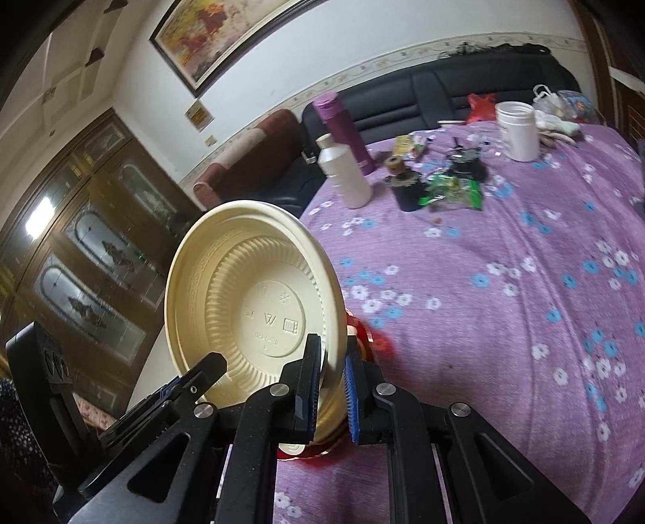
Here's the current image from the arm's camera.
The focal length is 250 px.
- How far do you reckon the point at (x=214, y=294) is from the point at (x=442, y=342)? [cm]
- Roughly 23.9cm in a straight line.
- Can you tell me whether the point at (x=214, y=294) or the point at (x=443, y=190) is closer to the camera?
- That's the point at (x=214, y=294).
- Find the distance between the point at (x=364, y=471) and the camera. [cm]
- The depth is 19.9cm.
- From where the camera sits, does the point at (x=176, y=137) lie nearer than the point at (x=313, y=490)?
- nope
- Which one is more in the foreground, the point at (x=322, y=175) or the point at (x=442, y=342)?
- The point at (x=442, y=342) is closer to the camera.
